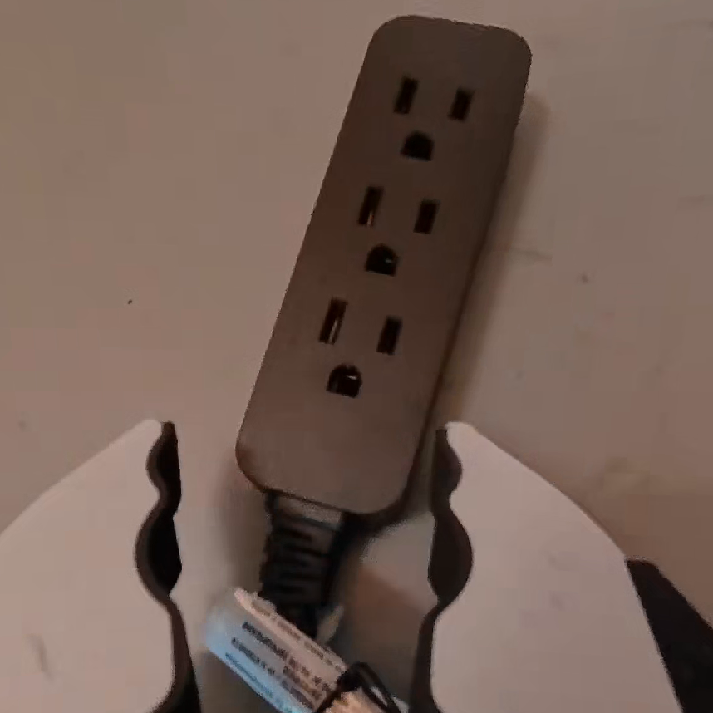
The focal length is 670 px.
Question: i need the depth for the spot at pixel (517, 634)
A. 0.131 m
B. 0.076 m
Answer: B. 0.076 m

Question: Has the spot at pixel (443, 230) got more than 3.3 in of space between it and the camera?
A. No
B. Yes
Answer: B. Yes

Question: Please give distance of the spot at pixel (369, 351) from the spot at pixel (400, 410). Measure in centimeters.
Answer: 1.5 cm

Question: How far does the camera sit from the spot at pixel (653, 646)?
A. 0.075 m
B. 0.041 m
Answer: A. 0.075 m

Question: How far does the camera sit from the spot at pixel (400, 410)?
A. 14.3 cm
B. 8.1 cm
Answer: A. 14.3 cm

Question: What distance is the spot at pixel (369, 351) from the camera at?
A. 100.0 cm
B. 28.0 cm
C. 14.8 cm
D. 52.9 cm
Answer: C. 14.8 cm

